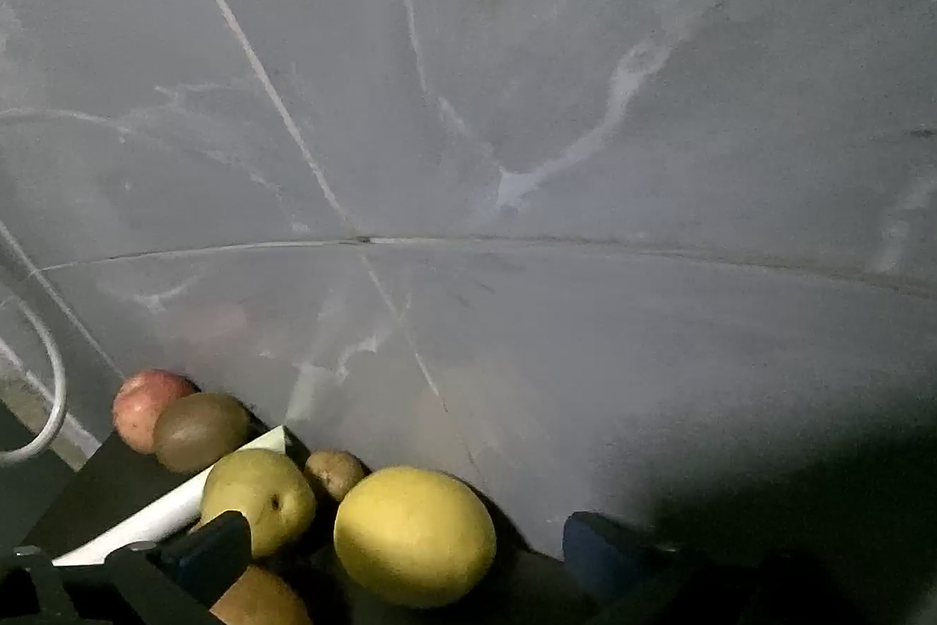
Q1. A card covers exactly one half of the image, right or left. Which half must it be if the big yellow-green pear-shaped fruit @ (266, 486) is showing?
A1. Right

Q2. To widen the gap between the big yellow-green pear-shaped fruit @ (266, 486) and the round yellow fruit @ (415, 537) by nudging only the round yellow fruit @ (415, 537), which side of the round yellow fruit @ (415, 537) do you touch, left or right, in the camera's view?
A2. Left

